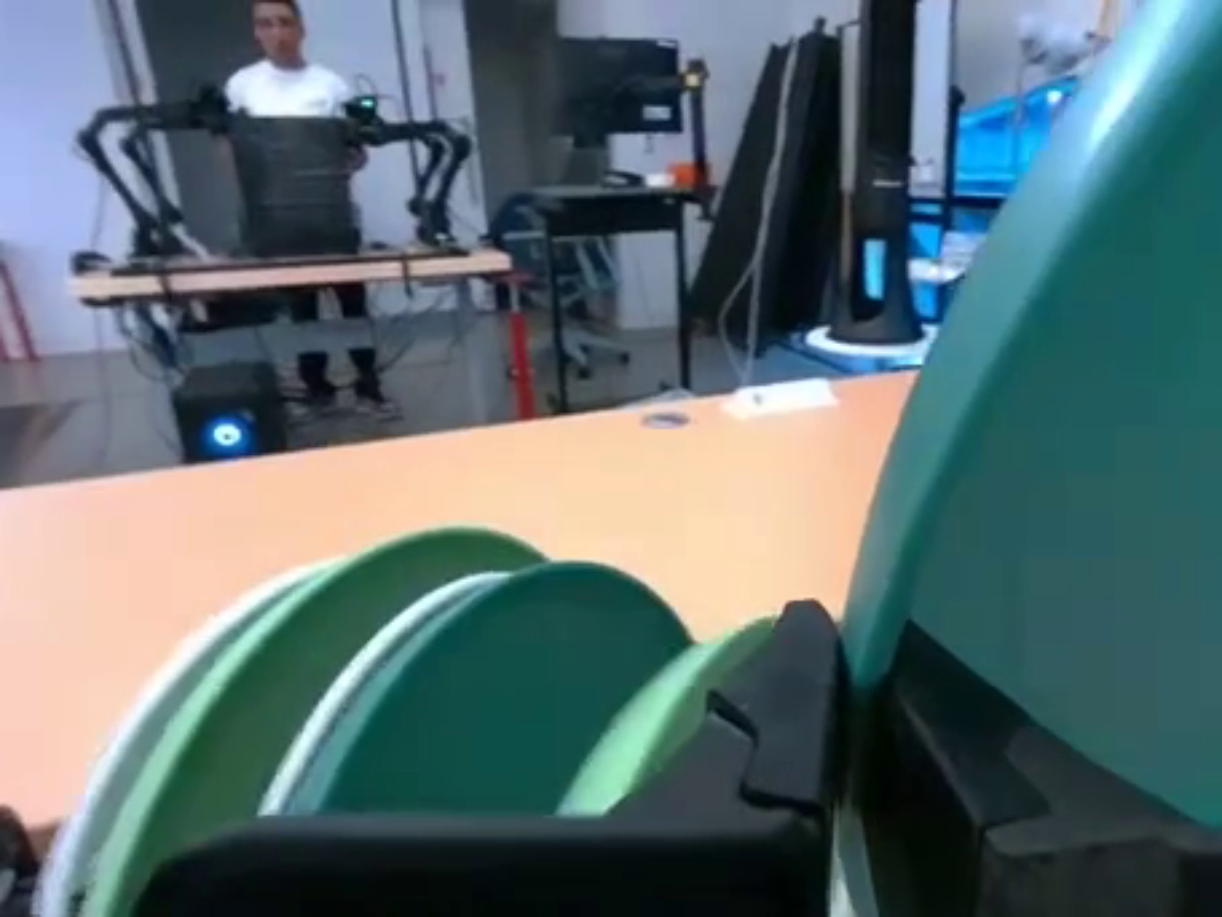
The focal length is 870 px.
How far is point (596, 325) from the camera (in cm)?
418.5
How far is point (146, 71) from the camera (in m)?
3.084
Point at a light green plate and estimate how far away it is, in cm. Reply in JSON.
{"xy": [202, 786], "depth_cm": 21.2}
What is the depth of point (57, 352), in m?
4.379
